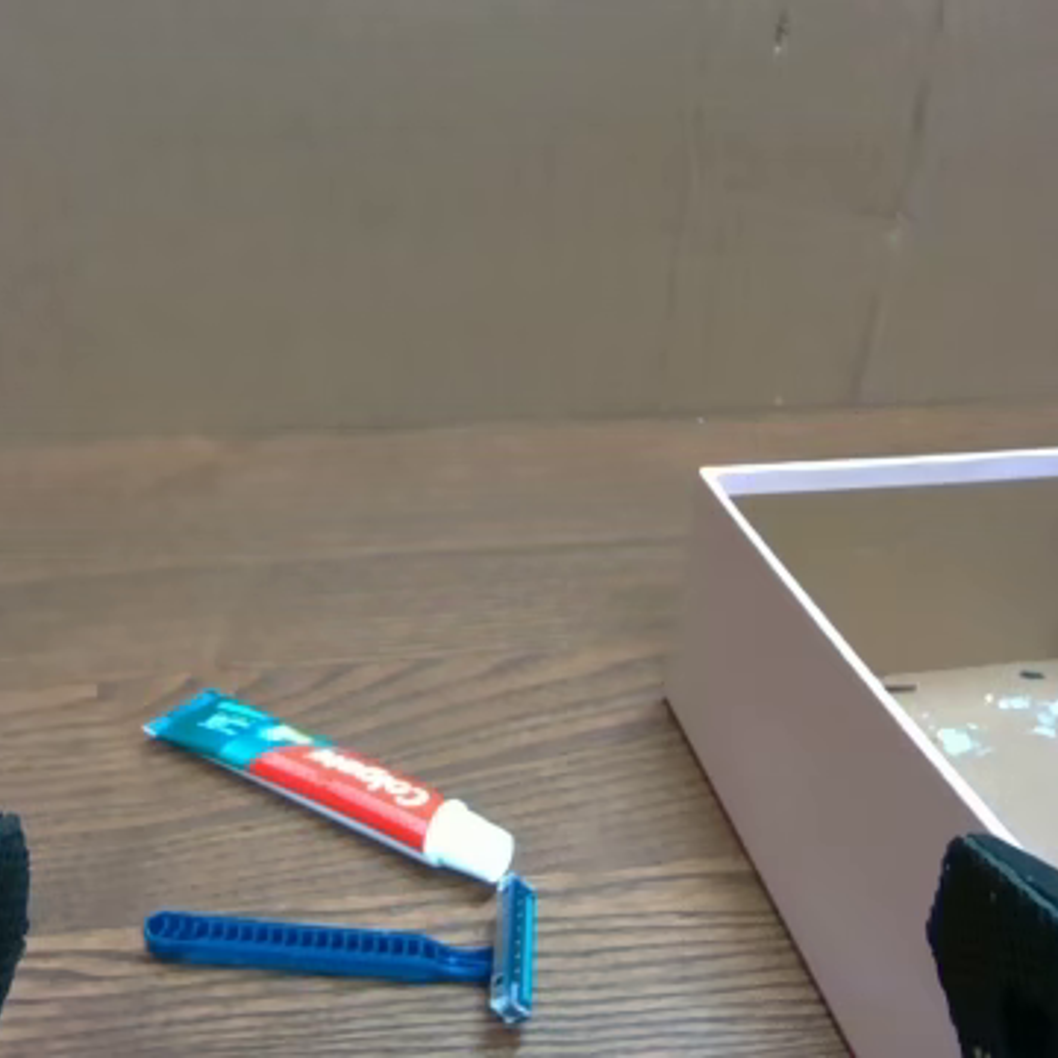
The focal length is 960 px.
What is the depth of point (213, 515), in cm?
51.3
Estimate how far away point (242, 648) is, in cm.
41.0
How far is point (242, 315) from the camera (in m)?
0.571
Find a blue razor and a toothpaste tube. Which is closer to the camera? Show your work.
Blue razor: at (189, 938), depth ≈ 27.3 cm
Toothpaste tube: at (292, 762), depth ≈ 32.8 cm
Comparison: 27.3 < 32.8
Closer: blue razor
